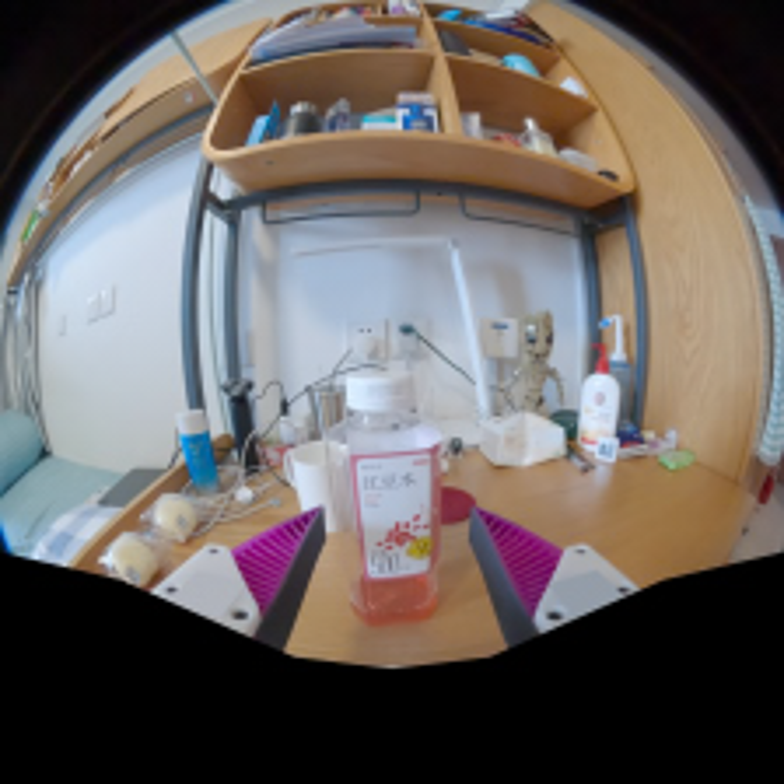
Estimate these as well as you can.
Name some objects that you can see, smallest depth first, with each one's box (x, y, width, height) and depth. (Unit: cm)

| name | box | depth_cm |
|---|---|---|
| pink liquid bottle | [346, 371, 95, 255] | 15.9 |
| round cream-colored object | [154, 497, 46, 45] | 25.4 |
| white mug | [284, 441, 66, 91] | 29.4 |
| blue bottle | [175, 410, 45, 84] | 34.7 |
| red round coaster | [441, 486, 35, 39] | 36.0 |
| wooden shelf | [210, 130, 416, 76] | 36.4 |
| white pump bottle | [578, 343, 42, 109] | 44.4 |
| white tissue box | [480, 413, 87, 53] | 45.5 |
| groot figurine | [522, 312, 42, 104] | 49.8 |
| green object | [550, 410, 28, 31] | 57.6 |

